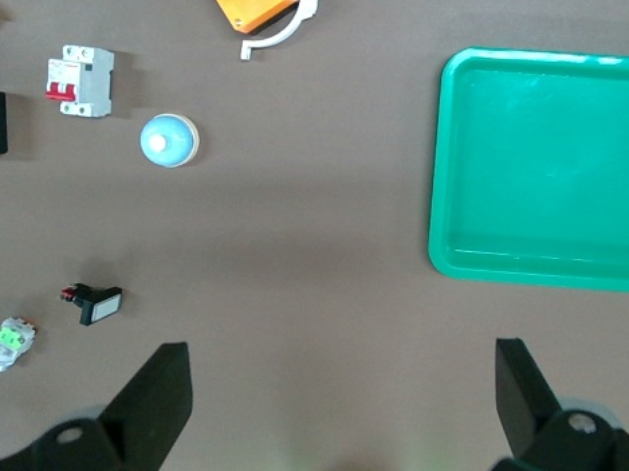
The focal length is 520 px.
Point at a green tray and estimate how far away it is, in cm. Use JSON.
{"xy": [586, 168], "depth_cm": 60.2}
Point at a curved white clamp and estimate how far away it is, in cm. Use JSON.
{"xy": [307, 7], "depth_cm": 58.2}
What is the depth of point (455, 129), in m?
0.60
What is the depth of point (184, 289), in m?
0.65
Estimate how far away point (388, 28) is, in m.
0.59
